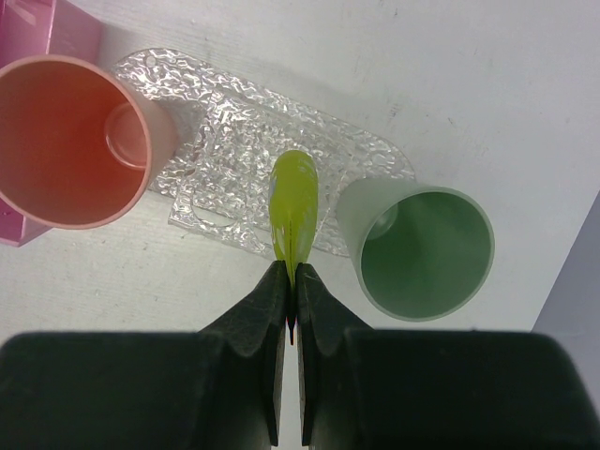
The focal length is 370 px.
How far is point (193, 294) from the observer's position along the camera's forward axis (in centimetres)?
35.5

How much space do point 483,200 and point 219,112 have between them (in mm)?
260

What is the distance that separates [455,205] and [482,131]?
14.6 cm

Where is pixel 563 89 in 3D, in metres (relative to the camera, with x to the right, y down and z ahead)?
(0.244, -0.123, 0.335)

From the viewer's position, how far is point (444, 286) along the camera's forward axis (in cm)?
25.0

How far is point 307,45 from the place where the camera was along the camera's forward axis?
0.996ft

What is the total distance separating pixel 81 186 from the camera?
0.24m

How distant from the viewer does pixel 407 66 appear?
0.32 m

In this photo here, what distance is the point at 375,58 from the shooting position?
1.022 ft

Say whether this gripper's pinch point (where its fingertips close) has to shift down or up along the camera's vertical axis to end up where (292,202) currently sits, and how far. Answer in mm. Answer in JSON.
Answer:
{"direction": "up", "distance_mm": 28}

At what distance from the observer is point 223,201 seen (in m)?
0.33

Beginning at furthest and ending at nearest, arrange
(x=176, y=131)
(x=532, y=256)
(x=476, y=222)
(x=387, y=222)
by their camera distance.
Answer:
(x=532, y=256), (x=387, y=222), (x=176, y=131), (x=476, y=222)

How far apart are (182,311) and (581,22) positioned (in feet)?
1.47

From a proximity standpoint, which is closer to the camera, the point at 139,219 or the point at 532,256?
the point at 139,219

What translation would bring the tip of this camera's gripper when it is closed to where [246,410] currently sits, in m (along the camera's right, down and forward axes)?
(-0.005, 0.010, -0.093)

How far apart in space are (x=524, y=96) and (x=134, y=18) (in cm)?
34.1

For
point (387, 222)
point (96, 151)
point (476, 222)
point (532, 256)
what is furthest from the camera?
point (532, 256)

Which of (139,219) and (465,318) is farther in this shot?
(465,318)

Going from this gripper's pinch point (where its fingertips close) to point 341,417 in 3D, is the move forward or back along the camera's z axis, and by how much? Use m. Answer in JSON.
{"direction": "back", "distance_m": 0.105}

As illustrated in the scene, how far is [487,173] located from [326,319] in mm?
324

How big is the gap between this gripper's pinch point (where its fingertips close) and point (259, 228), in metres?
0.20

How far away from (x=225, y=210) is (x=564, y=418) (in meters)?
0.32

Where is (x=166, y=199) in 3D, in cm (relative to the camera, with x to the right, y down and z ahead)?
(-11.7, -2.2, 32.7)

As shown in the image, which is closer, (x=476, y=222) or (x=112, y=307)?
(x=476, y=222)

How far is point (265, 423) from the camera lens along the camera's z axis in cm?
7.0

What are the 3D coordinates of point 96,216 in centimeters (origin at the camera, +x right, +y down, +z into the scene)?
(-11.3, -0.4, 20.5)

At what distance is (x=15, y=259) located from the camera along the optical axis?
32.9 cm
